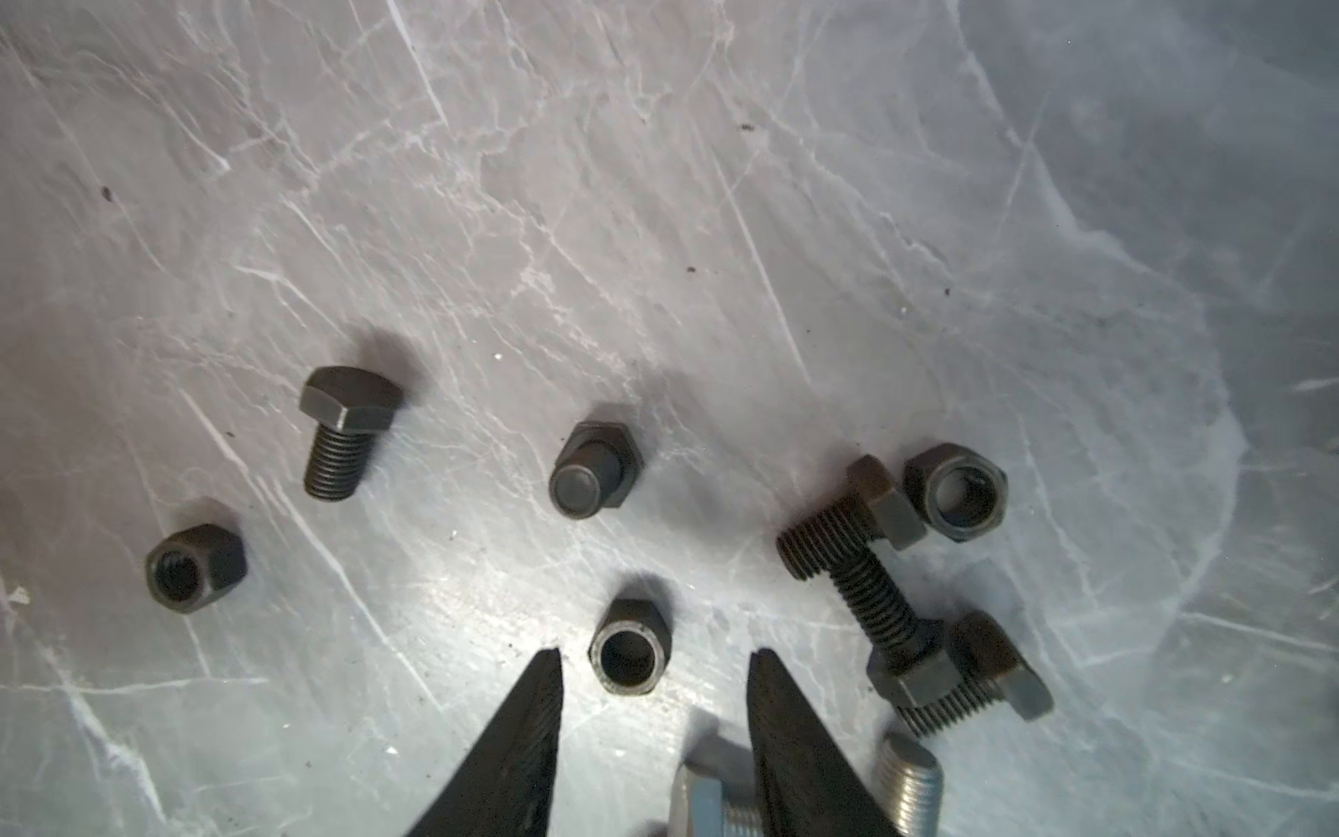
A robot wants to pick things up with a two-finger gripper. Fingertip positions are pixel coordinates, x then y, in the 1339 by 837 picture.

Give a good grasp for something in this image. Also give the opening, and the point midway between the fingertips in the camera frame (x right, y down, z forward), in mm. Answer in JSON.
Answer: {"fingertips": [[181, 492], [235, 634]], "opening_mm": 45, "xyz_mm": [-140, 46, 147]}

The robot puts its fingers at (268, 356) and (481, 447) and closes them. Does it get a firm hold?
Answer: Yes

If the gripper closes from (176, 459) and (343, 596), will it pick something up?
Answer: No

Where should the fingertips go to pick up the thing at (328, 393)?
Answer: [[350, 455], [396, 342]]

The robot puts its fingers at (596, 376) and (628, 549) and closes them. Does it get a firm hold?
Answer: Yes

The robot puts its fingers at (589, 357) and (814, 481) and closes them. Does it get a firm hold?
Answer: No

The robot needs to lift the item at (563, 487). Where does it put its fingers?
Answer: [[553, 395], [659, 522]]

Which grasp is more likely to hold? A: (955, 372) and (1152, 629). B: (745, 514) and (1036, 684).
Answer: B

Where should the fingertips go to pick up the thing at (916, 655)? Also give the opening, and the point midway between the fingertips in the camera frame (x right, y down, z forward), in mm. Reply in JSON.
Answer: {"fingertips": [[797, 460], [963, 723]], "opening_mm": 81, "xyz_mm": [61, 47, 128]}

